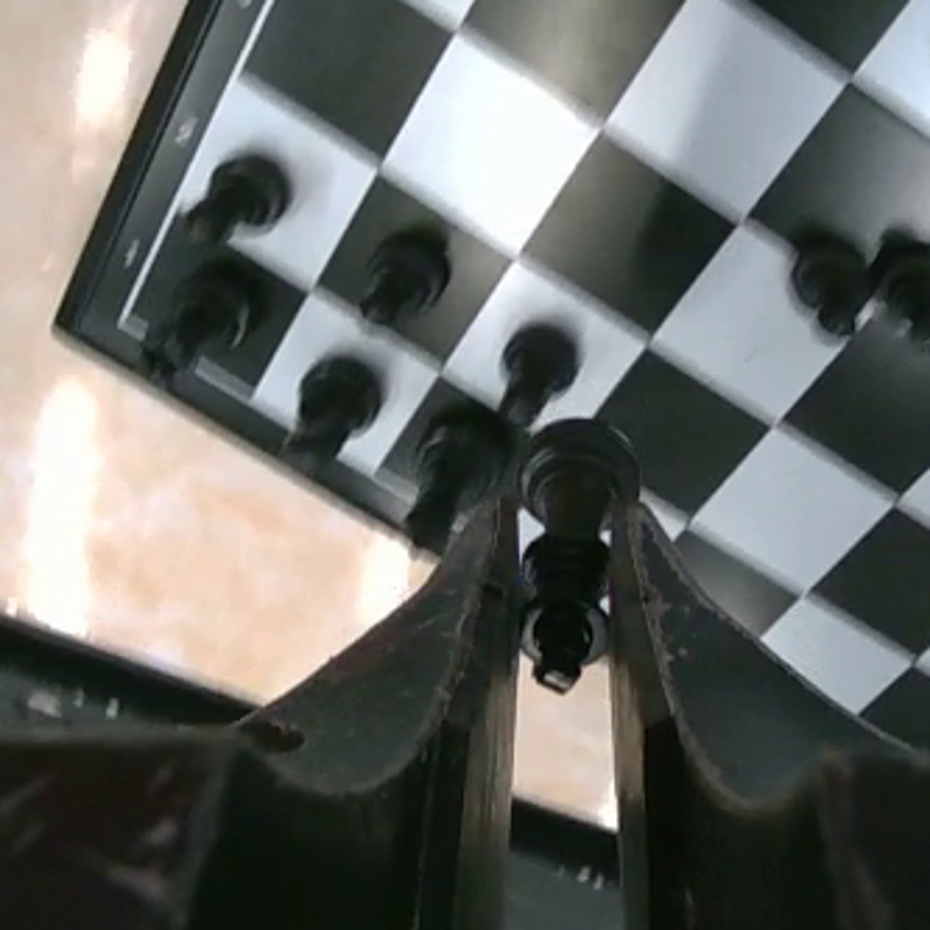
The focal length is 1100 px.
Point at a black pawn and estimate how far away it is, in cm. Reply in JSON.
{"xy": [247, 196], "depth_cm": 21.0}
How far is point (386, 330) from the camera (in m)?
0.229
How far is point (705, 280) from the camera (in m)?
0.214
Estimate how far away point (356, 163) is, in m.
0.213
